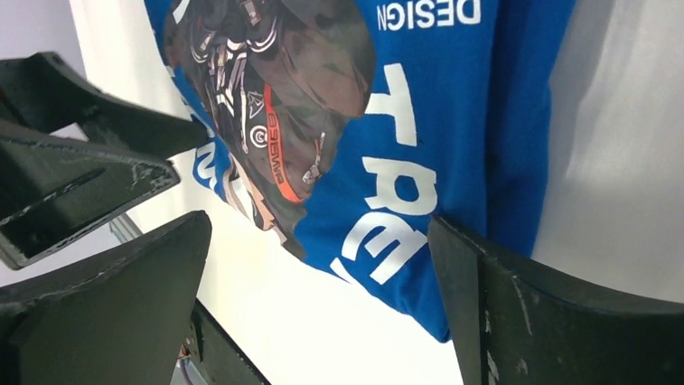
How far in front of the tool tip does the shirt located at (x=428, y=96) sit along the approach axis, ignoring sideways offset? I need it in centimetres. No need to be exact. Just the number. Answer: 1
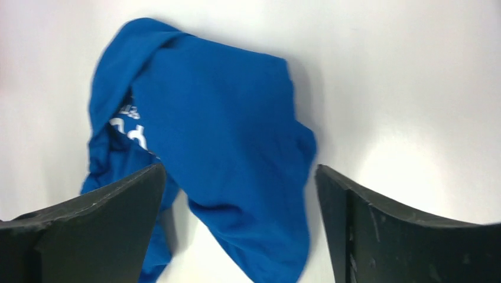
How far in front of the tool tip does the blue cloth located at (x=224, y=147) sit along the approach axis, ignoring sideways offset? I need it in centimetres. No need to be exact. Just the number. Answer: 5
